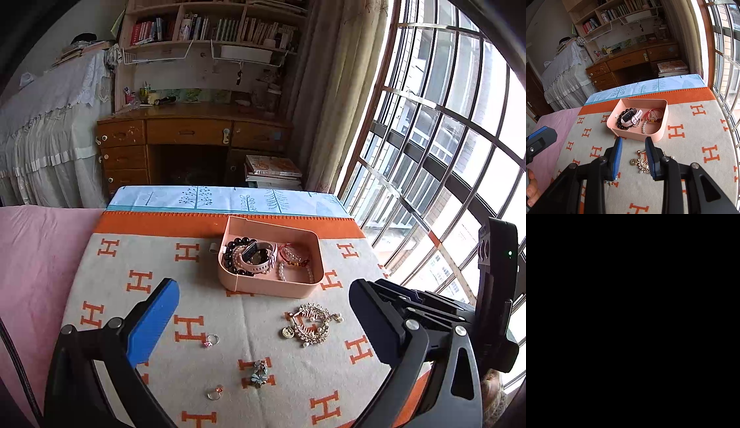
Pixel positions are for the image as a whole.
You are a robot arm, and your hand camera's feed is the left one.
the pink tray @ (x=297, y=288) width (real): 18 cm.
lens-to-blanket @ (x=189, y=299) distance: 29 cm.
direct distance the blanket @ (x=189, y=299)–the wooden desk @ (x=191, y=131): 94 cm.
